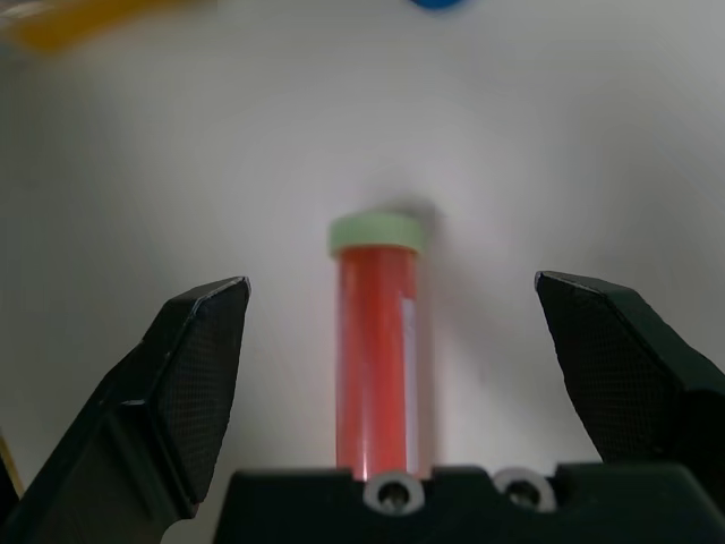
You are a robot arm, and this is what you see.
Question: I want to know how far the red tube at pixel <380, 340> is from the camera. In cm, please. Tell me briefly.
Answer: Estimated at 14.9 centimeters.

Question: How far apart are the red tube at pixel <380, 340> and the point at <346, 266> in real space, point to point? In cm, please. Tell me briefly.
Answer: Roughly 2.8 centimeters in a straight line.

Question: Let me know the depth of the point at <434, 365>. In cm, please. Tell me briefly.
Answer: Depth: 15.9 centimeters.

Question: Give me the range from the camera to the point at <409, 453>. In cm, please. Answer in a sentence.
Answer: The camera is 14.7 centimeters from the point at <409, 453>.

Question: If I'm looking through this camera, how far away is the point at <613, 333>? In cm, please. Tell me briefly.
Answer: About 7.2 centimeters.

Question: Checking: how far is the point at <398, 340> from my camera right now? In cm, please. Tell me briefly.
Answer: Looks like 15.1 centimeters.

Question: Would you say the point at <607, 363> or the point at <346, 266> is farther from the camera? Answer in a sentence.
Answer: The point at <346, 266> is more distant.

Question: Please report the distance between the lens and the point at <717, 107>. In cm, please. Answer in a sentence.
Answer: The point at <717, 107> sits about 16.8 centimeters away.

